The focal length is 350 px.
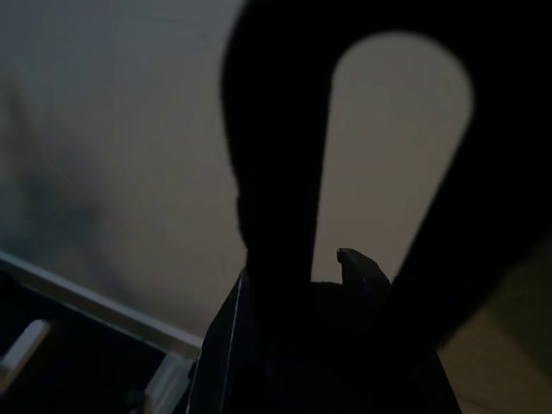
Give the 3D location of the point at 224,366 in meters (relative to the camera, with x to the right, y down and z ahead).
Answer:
(-0.010, 0.032, 0.067)

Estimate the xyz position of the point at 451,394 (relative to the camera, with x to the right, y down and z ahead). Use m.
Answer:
(0.034, 0.038, 0.069)

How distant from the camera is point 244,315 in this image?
7.8 centimetres

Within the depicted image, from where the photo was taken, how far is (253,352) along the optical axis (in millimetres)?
68

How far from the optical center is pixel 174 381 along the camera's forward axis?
0.63 metres

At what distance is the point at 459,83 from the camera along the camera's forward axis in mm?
211

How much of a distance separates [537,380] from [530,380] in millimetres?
17

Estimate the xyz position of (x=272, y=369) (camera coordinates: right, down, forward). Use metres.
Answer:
(-0.001, 0.031, 0.066)

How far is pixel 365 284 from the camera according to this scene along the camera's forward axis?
0.09m

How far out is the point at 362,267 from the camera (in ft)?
0.32

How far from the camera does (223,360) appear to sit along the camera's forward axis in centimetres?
6.9

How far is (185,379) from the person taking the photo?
0.64 m

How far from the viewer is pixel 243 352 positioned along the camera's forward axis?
0.226ft
